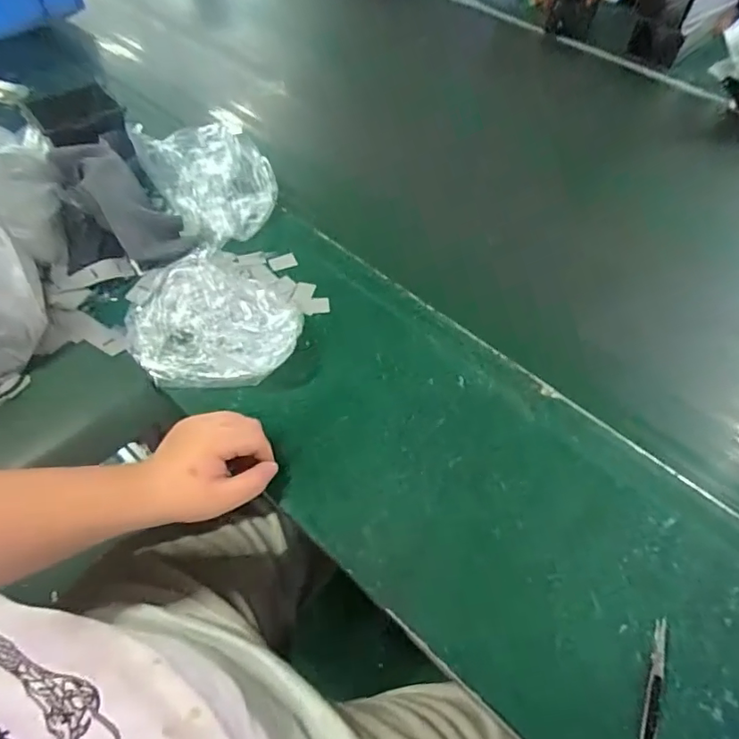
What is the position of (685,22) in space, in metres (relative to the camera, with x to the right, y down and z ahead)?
(0.592, -0.649, 1.003)

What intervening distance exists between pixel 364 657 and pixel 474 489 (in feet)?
1.206

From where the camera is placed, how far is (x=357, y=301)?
653 mm

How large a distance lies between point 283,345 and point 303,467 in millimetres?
123

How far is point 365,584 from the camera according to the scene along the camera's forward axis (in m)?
0.457

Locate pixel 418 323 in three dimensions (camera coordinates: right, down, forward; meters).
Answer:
(0.057, -0.054, 0.632)

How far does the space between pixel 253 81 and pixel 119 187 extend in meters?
0.563

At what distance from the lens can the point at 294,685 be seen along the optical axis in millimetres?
500

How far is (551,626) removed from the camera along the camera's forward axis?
1.450ft

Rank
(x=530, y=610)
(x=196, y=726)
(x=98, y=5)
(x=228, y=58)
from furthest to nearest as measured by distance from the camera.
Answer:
1. (x=98, y=5)
2. (x=228, y=58)
3. (x=530, y=610)
4. (x=196, y=726)

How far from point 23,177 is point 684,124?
1142 mm

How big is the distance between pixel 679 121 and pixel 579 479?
905 mm

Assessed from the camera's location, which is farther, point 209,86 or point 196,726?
point 209,86

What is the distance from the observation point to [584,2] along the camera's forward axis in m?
1.140

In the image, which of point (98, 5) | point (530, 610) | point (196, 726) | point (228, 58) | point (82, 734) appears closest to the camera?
point (82, 734)

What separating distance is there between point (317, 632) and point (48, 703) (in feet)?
1.744

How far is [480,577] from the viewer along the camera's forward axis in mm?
464

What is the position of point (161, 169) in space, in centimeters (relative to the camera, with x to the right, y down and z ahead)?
(-27.9, -26.8, 71.7)

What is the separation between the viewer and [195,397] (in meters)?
0.563

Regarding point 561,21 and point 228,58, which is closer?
point 228,58

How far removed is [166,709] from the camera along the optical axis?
0.350 metres

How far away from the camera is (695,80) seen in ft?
3.531

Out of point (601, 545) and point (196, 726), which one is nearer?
point (196, 726)
